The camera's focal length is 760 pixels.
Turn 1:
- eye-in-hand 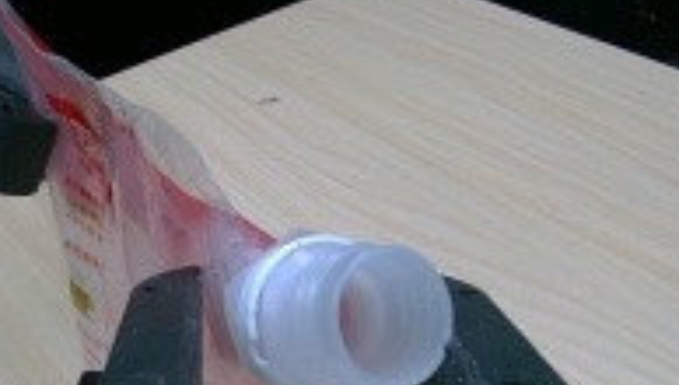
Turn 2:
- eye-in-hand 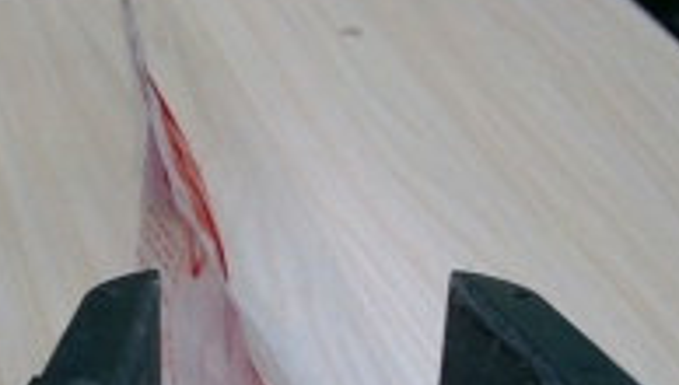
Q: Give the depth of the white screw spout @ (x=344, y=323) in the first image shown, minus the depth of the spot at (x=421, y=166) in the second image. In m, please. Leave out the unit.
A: -0.371
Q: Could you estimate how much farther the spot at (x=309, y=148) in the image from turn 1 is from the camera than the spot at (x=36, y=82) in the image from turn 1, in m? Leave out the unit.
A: 0.297
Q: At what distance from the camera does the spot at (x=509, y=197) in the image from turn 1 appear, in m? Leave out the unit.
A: 0.426
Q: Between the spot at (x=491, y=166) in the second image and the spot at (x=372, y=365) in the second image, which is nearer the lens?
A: spot at (x=372, y=365) in the second image
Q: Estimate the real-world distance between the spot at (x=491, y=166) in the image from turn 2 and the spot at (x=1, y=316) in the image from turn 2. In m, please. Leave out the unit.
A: 0.284
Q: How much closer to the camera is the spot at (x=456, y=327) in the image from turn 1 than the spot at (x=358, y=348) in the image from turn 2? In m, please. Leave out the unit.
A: 0.275
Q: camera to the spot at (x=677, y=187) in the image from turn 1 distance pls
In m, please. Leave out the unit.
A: 0.435
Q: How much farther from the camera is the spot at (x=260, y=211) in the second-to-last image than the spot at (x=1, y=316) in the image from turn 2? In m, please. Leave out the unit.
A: 0.080
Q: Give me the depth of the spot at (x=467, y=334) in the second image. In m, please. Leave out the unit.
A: 0.098
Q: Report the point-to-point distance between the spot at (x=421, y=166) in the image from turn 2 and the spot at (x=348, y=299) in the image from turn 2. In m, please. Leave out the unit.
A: 0.106
